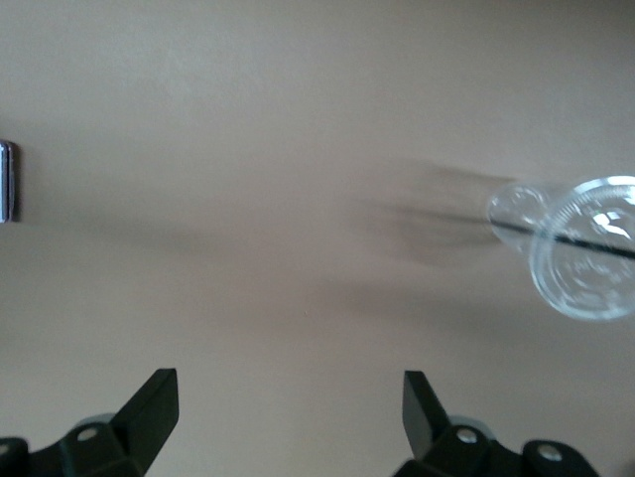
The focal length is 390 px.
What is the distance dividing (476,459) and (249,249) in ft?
1.127

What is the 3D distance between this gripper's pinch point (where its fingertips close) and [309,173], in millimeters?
259

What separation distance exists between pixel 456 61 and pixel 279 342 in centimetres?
34.5

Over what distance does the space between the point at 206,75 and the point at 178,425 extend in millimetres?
418

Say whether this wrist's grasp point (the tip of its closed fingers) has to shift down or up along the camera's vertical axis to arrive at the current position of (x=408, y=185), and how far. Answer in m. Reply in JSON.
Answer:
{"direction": "up", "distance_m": 0.115}

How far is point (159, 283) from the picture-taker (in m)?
0.433

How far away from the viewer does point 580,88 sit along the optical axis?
0.354 m

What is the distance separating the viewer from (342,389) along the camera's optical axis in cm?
45.5

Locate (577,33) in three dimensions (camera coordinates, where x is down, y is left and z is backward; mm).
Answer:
(-186, -232, -342)

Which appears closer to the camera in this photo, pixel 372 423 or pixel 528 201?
pixel 528 201

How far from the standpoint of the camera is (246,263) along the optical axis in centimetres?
42.0

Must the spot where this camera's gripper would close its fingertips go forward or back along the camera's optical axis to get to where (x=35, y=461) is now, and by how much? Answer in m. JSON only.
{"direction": "back", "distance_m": 0.062}

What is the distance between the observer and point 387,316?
42.7 centimetres

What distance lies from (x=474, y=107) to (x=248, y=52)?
8.73 inches

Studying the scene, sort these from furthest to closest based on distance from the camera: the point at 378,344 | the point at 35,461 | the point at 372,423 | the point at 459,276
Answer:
the point at 372,423
the point at 378,344
the point at 459,276
the point at 35,461

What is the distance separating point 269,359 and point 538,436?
336 mm

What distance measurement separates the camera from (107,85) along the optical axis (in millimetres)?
379

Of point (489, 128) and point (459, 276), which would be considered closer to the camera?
point (489, 128)

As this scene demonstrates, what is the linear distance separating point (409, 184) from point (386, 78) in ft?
0.340

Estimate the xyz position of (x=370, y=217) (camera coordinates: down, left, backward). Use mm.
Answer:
(-24, -52, -398)

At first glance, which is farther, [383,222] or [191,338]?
[191,338]

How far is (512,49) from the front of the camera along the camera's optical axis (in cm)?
34.9

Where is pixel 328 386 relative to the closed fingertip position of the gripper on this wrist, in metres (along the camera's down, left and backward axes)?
(0.113, -0.021, -0.291)

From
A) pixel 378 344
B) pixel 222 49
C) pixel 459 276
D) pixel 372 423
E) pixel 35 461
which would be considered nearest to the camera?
pixel 35 461

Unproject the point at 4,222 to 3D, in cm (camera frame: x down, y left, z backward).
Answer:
(-1.9, 33.8, -40.7)

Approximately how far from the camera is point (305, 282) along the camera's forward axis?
1.383 feet

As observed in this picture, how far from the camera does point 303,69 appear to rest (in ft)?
1.195
